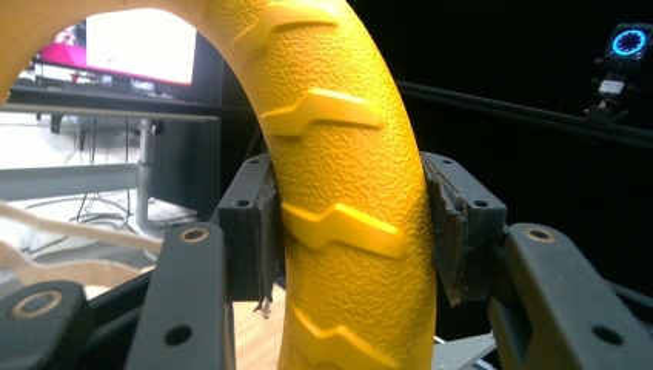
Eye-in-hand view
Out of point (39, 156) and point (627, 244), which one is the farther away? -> point (39, 156)
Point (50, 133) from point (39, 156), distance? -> 0.73 metres
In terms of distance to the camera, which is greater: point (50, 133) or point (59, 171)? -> point (50, 133)
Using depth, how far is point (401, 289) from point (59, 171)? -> 1.85 metres
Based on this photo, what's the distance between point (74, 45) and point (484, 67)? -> 1.58 metres
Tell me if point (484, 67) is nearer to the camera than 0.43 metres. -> no
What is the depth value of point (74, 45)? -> 1.38 metres
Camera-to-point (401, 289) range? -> 0.08 metres
